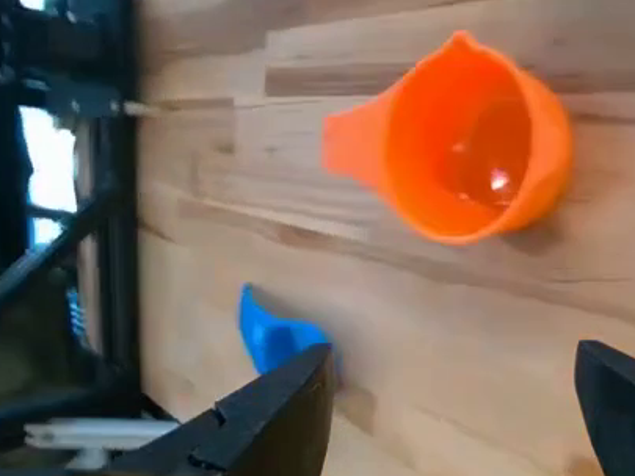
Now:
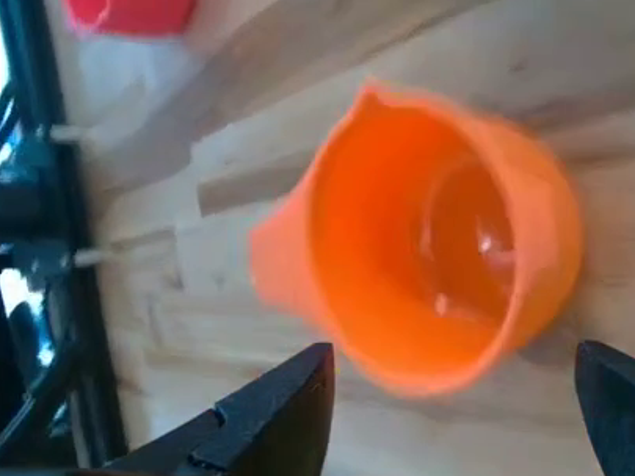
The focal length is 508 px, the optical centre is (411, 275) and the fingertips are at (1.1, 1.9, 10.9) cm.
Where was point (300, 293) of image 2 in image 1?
[369, 166]
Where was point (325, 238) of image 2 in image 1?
[397, 133]
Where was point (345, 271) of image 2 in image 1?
[406, 156]
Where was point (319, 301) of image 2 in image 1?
[385, 173]
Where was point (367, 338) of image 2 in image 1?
[415, 203]
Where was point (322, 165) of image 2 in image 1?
[410, 79]
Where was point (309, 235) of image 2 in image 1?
[387, 128]
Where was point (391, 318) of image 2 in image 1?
[430, 195]
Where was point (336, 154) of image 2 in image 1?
[422, 73]
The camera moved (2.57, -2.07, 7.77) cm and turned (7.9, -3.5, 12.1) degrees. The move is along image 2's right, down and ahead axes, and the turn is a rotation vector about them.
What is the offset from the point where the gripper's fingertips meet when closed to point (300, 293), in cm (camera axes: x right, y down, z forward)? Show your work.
Match in image 1: (369, 166)
Lens distortion: small
Corrected for the turn = (369, 166) rotated by (-7.9, 3.5, -12.1) degrees = (386, 245)
Shift in x = 386 − 300 = 86 px
Pixels from centre = 386 − 411 = -25 px
Depth = (focal length × move right − pixels from centre × move ahead) / shift = (508 × 2.57 − (-25) × 7.77) / 86 = (1305.56 − (-194.25)) / 86 = 1499.81 / 86 = 17.4 cm
Right of the camera = (x − centre x) × depth / focal length = (300 − 411) × 17.4 / 508 = -3.8 cm
Down from the camera = (y − centre y) × depth / focal length = (293 − 275) × 17.4 / 508 = 0.6 cm
Offset = (right, down, depth) − fingertips = (-3.8, 0.6, 17.4) − (1.1, 1.9, 10.9) = (-4.9, -1.3, 6.5) cm
Would closing now pinch that exact spot? no
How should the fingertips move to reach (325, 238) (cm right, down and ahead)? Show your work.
Match in image 1: (397, 133)
Lens distortion: small
Corrected for the turn = (397, 133) rotated by (-7.9, 3.5, -12.1) degrees = (406, 208)
Shift in x = 406 − 325 = 81 px
Pixels from centre = 406 − 411 = -5 px
Depth = (focal length × move right − pixels from centre × move ahead) / shift = (508 × 2.57 − (-5) × 7.77) / 81 = (1305.56 − (-38.85)) / 81 = 1344.41 / 81 = 16.6 cm
Right of the camera = (x − centre x) × depth / focal length = (325 − 411) × 16.6 / 508 = -2.8 cm
Down from the camera = (y − centre y) × depth / focal length = (238 − 275) × 16.6 / 508 = -1.2 cm
Offset = (right, down, depth) − fingertips = (-2.8, -1.2, 16.6) − (1.1, 1.9, 10.9) = (-3.9, -3.1, 5.7) cm
Would closing now pinch that exact spot? no
